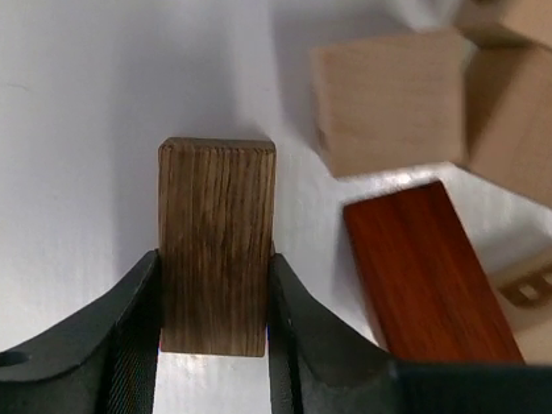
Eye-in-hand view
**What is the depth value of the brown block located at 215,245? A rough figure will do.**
14 cm.

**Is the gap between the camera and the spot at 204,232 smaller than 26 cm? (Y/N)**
Y.

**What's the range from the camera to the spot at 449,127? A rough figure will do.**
11 cm.

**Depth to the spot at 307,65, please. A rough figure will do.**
14 cm.

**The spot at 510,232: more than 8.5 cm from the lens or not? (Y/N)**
Y.

